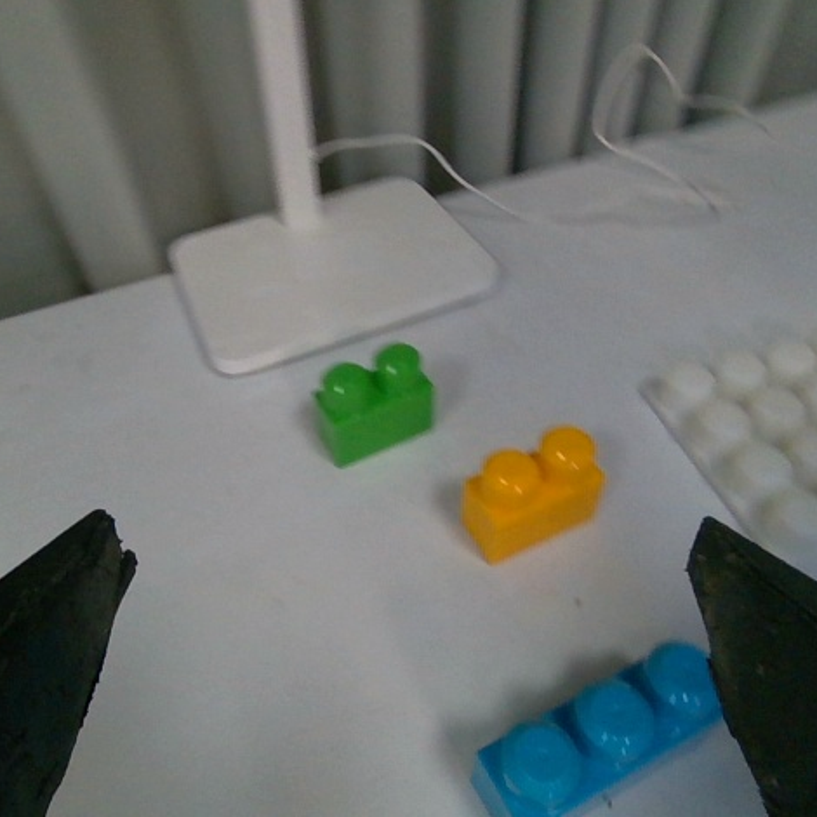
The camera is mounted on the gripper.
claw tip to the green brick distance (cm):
30
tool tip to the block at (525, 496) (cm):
26
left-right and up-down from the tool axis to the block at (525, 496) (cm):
9 to the right; 14 down
